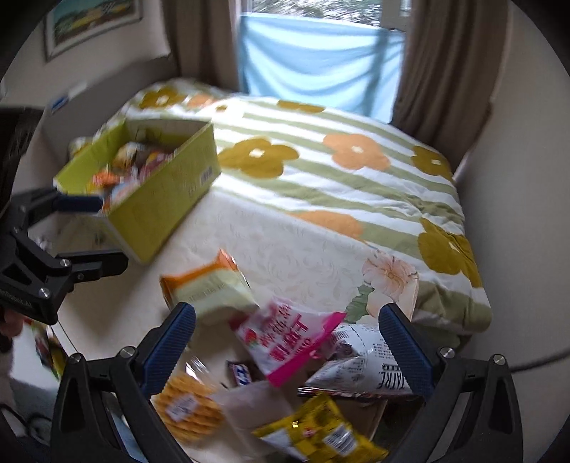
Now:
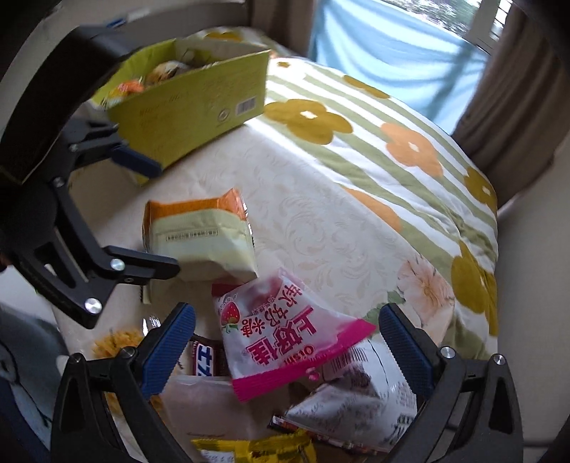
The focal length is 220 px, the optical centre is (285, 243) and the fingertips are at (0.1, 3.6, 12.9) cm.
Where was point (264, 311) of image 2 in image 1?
[271, 327]
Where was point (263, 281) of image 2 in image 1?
[264, 308]
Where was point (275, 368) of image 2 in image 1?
[290, 359]
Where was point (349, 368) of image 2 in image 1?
[337, 344]
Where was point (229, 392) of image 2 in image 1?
[267, 386]
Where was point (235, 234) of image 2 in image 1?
[235, 283]
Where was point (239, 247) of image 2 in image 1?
[241, 291]
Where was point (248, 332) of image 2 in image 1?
[266, 343]
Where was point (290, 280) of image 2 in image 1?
[281, 301]
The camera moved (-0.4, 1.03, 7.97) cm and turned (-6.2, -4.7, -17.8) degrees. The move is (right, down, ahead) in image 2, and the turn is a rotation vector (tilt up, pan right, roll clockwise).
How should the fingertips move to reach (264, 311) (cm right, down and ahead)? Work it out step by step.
Match in image 1: (271, 327)
Lens distortion: too large to triangulate
Depth by eye ≈ 15.2 cm
Right of the camera = (x - centre x) · depth / focal length = (264 - 285) · 15.2 / 220 = -1.5 cm
Down from the camera = (y - centre y) · depth / focal length = (311 - 243) · 15.2 / 220 = 4.7 cm
From the fingertips = (right, down, depth) - fingertips = (-1.5, 4.7, 15.2) - (0.1, 3.6, 12.9) = (-1.6, 1.1, 2.3) cm
Is that point where the fingertips would close? no
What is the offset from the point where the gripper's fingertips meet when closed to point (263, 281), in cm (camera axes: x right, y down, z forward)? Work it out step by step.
Match in image 1: (264, 308)
Lens distortion: small
Without the rotation = (264, 308) rotated by (6.2, 4.7, 17.8) degrees = (267, 276)
Parallax in y = 276 - 281 = -5 px, too small to triangulate
Depth by eye ≈ 16.8 cm
Right of the camera = (x - centre x) · depth / focal length = (263 - 285) · 16.8 / 220 = -1.7 cm
Down from the camera = (y - centre y) · depth / focal length = (281 - 243) · 16.8 / 220 = 2.9 cm
From the fingertips = (right, down, depth) - fingertips = (-1.7, 2.9, 16.8) - (0.1, 3.6, 12.9) = (-1.8, -0.7, 3.9) cm
Is that point where the fingertips would close? no
